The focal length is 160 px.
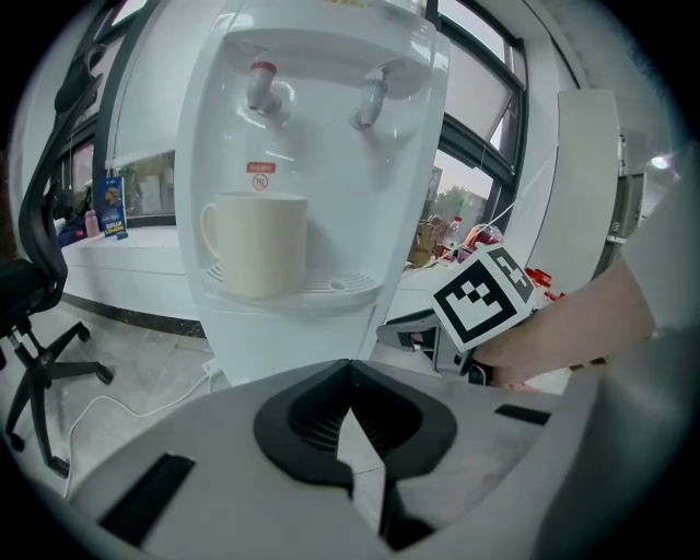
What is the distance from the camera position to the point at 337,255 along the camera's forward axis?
22.6 centimetres

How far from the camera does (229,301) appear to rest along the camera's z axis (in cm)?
19.1

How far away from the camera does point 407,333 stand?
20.3cm

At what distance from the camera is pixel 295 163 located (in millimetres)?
164

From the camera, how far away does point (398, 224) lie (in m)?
0.205

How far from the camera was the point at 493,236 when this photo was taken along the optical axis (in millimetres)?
683

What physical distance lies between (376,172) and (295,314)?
8.54 inches

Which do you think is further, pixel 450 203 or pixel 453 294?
pixel 450 203

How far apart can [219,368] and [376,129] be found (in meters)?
0.717

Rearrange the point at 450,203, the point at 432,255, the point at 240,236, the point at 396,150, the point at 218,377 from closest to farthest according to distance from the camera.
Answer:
the point at 240,236
the point at 396,150
the point at 218,377
the point at 432,255
the point at 450,203

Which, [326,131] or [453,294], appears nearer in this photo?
[453,294]

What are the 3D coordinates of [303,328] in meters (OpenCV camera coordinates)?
(-0.070, 0.075, 0.244)

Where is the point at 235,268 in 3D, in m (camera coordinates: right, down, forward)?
(-0.097, -0.010, 0.125)

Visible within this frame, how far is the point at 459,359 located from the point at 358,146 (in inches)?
10.41

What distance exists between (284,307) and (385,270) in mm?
143

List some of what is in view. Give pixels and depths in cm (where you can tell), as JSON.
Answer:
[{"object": "water dispenser", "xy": [318, 143]}, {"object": "mug", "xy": [257, 246], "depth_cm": 11.9}]

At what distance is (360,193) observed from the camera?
0.636 feet

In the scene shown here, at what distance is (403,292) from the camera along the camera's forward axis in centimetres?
64.6
